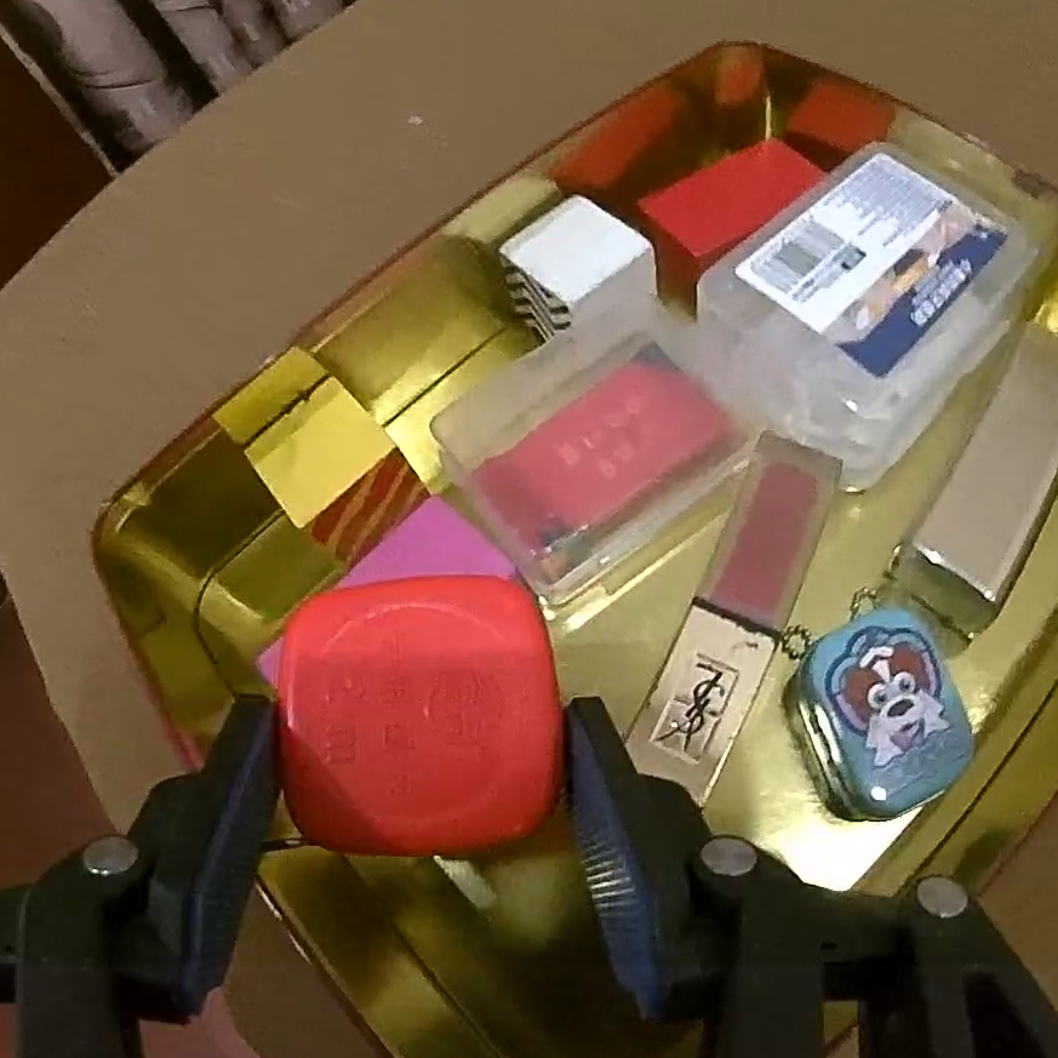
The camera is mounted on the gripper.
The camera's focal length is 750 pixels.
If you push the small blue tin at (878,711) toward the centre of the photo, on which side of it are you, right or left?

right

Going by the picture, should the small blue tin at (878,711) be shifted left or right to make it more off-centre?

right

